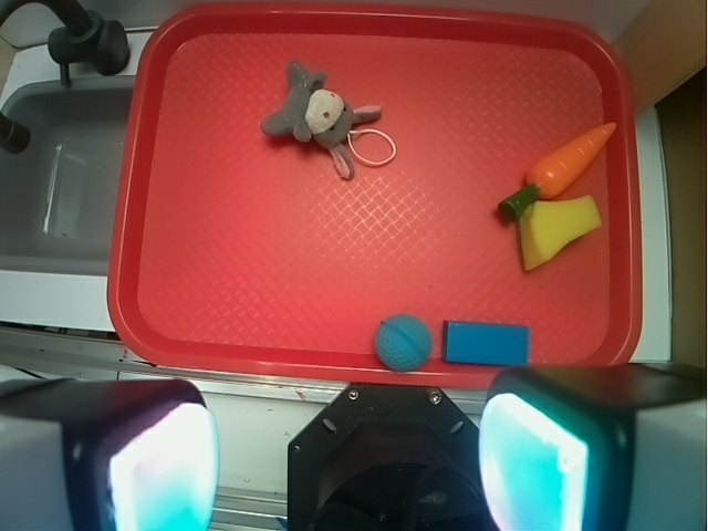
Depth of the red tray seen at (167, 256) from the viewer in centimeters? Roughly is fine.
Around 29 centimeters.
Depth of the carrot seen at (568, 163) from the viewer in centimeters? Roughly is fine.
Around 26 centimeters.
Depth of the blue ball seen at (403, 342) from the viewer in centimeters? Roughly is fine.
Around 24 centimeters.
